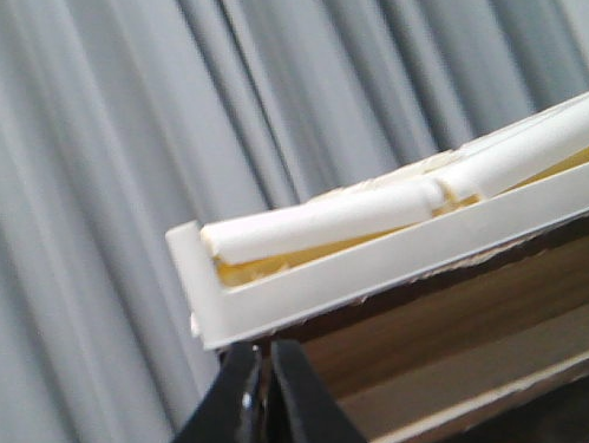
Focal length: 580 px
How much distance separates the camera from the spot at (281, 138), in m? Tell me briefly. Roughly 0.875 meters from the viewpoint.
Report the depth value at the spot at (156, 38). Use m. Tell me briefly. Looks like 0.852 meters.
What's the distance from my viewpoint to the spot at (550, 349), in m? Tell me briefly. 0.388 meters.
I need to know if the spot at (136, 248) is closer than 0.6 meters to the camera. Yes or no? no
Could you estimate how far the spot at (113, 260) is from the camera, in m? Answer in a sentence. It's about 0.854 meters away.
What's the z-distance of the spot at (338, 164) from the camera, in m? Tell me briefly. Approximately 0.912 meters.
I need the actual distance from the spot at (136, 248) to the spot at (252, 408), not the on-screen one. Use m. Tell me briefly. Close to 0.788 meters.
